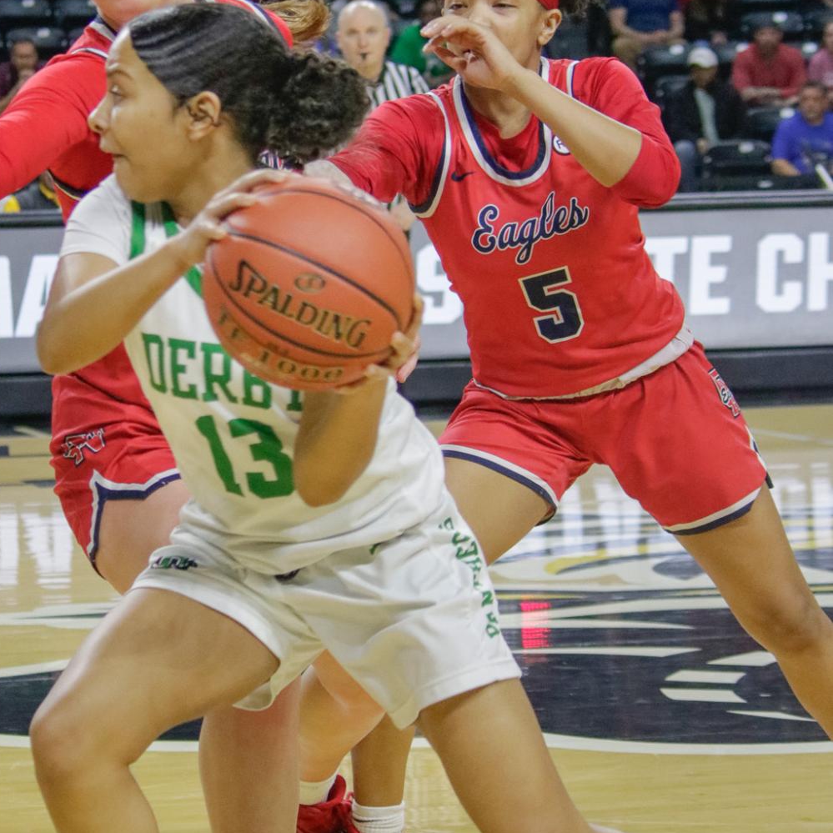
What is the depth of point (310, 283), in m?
2.494
